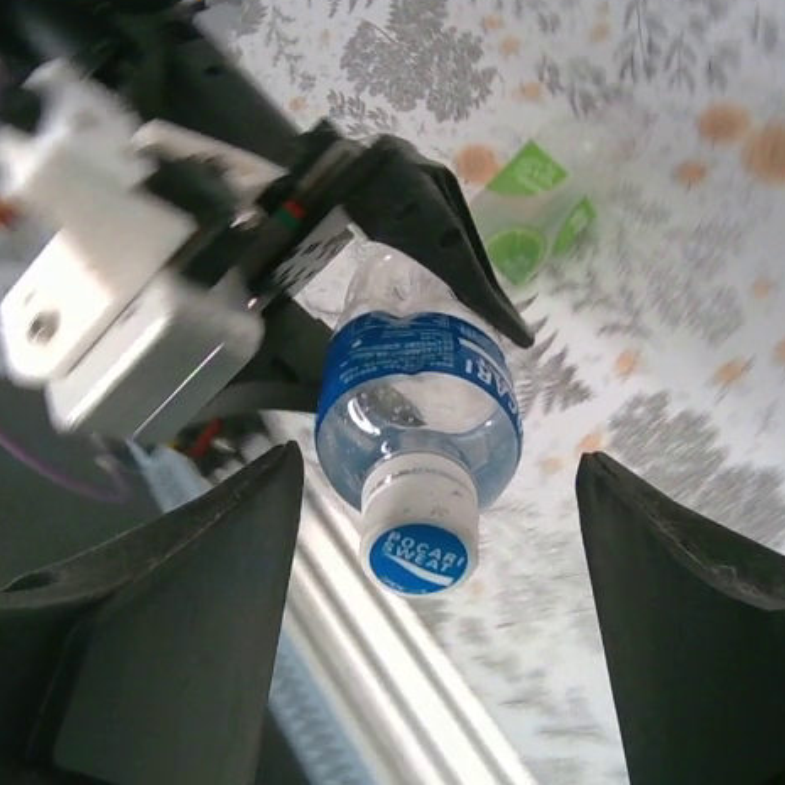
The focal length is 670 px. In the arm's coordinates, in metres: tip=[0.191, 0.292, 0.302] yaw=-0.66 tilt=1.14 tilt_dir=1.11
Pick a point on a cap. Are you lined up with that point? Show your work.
Cap: at (417, 552)
Going straight down, the gripper lands at: (514, 480)
Offset right in the picture: about -0.011 m
Offset up in the picture: about -0.020 m
Picture right, in the arm's axes = (cos(yaw), sin(yaw)) = (cos(-0.66), sin(-0.66)) = (0.790, -0.613)
Picture up, in the arm's axes = (-sin(yaw), cos(yaw)) = (0.613, 0.790)
Move = offset right * picture right + offset up * picture up = -0.011 * (0.790, -0.613) + (-0.020) * (0.613, 0.790) = (-0.021, -0.009) m
New position = tip + move = (0.191, 0.292) + (-0.021, -0.009) = (0.170, 0.283) m
Length of the move = sqrt((-0.021)^2 + (-0.009)^2) = 0.023 m
Lined up (within 0.02 m)? 0.023 >= 0.02, so no
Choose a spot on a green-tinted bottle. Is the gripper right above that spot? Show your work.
Green-tinted bottle: at (532, 203)
Going straight down, the gripper lands at: (514, 480)
Offset right in the picture: about -0.041 m (measured in the arm's xy plane; from this camera angle, the point appears right of the landing spot)
Offset up in the picture: about 0.183 m
Picture right, in the arm's axes = (cos(yaw), sin(yaw)) = (cos(-0.66), sin(-0.66)) = (0.790, -0.613)
Picture up, in the arm's axes = (-sin(yaw), cos(yaw)) = (0.613, 0.790)
Move = offset right * picture right + offset up * picture up = -0.041 * (0.790, -0.613) + 0.183 * (0.613, 0.790) = (0.080, 0.170) m
New position = tip + move = (0.191, 0.292) + (0.080, 0.170) = (0.271, 0.462) m
Length of the move = sqrt(0.080^2 + 0.170^2) = 0.188 m
Lined up (within 0.02 m)? 0.188 >= 0.02, so no
